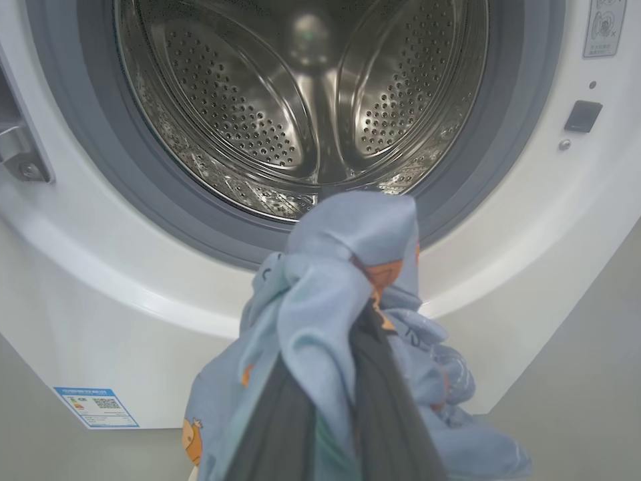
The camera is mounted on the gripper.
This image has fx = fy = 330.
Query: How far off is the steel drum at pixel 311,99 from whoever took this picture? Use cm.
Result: 50.0
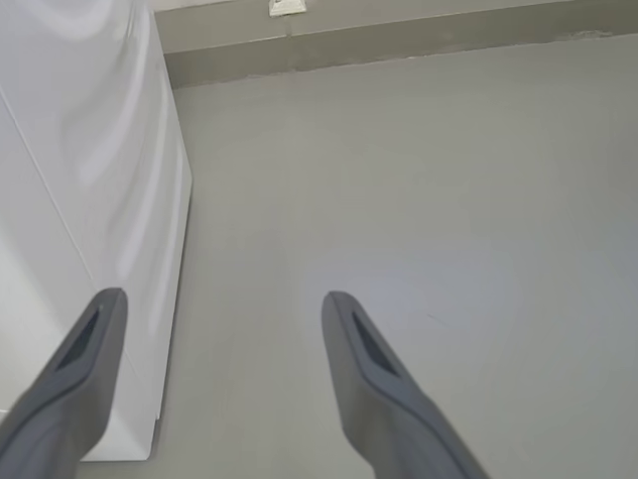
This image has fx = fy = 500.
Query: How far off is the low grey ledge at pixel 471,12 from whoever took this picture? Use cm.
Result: 92.0
